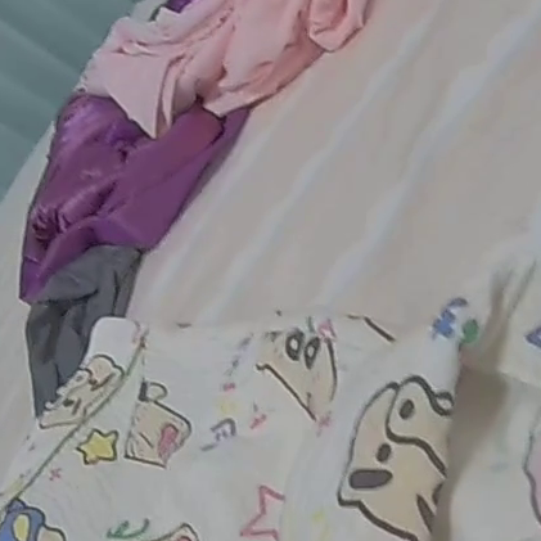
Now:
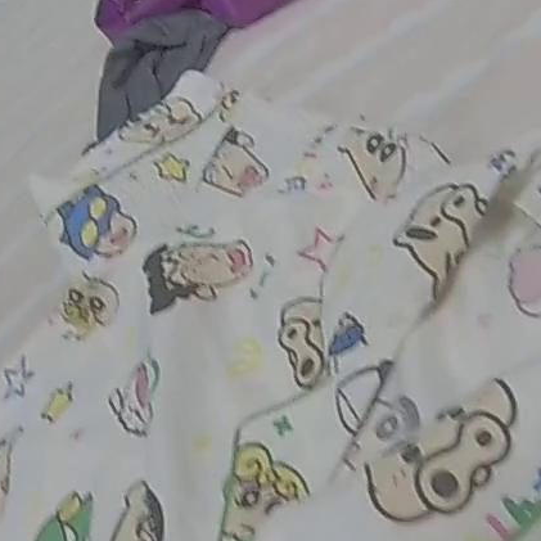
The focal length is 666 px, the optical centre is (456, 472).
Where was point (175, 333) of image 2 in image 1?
out of view
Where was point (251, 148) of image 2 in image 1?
[165, 400]
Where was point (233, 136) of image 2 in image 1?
[145, 390]
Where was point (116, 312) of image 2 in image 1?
out of view
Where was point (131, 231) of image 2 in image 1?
out of view
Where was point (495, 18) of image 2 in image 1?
[405, 120]
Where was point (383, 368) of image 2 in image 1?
out of view
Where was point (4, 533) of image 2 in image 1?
out of view
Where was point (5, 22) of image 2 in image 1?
out of view
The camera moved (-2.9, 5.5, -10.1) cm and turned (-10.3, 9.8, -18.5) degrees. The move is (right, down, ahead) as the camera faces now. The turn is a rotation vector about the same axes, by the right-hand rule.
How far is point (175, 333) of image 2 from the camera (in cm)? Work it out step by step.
Same point in image 1: out of view, so can't triangulate
Depth ≈ 29.0 cm
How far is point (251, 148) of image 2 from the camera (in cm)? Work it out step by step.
Same point in image 1: (165, 400)
Lens distortion: too large to triangulate
Depth ≈ 32.9 cm
